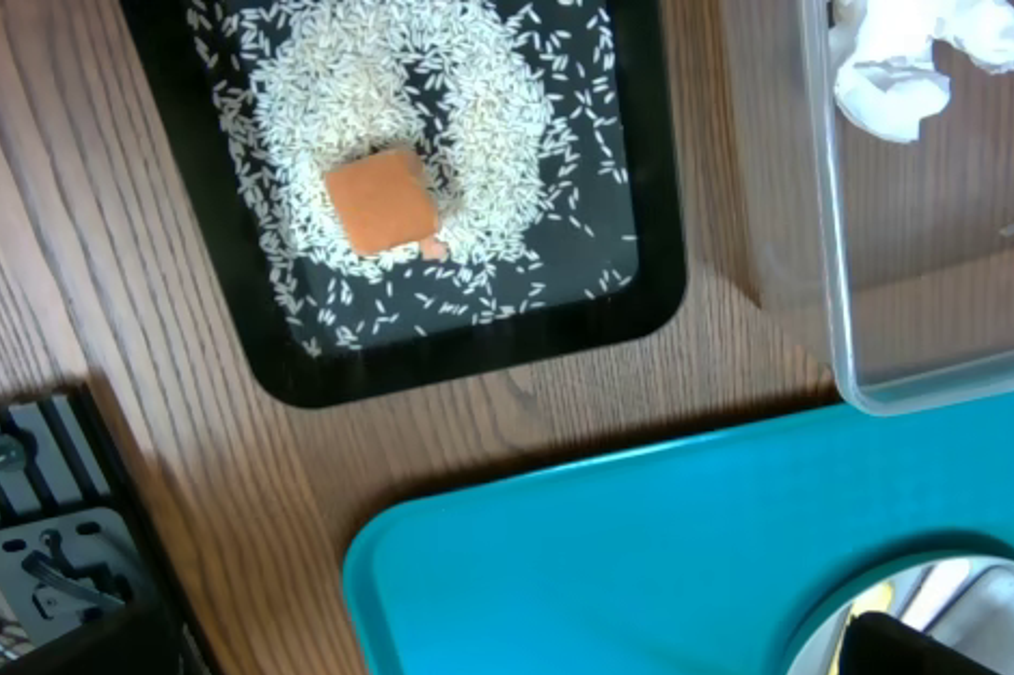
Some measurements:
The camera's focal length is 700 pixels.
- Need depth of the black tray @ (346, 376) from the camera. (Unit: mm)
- approx. 325 mm
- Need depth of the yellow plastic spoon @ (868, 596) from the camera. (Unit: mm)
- approx. 400 mm
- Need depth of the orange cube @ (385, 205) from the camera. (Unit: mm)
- approx. 282 mm
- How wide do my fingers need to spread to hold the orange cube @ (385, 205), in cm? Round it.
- approx. 4 cm
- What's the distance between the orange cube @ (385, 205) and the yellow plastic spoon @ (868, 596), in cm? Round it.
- approx. 34 cm
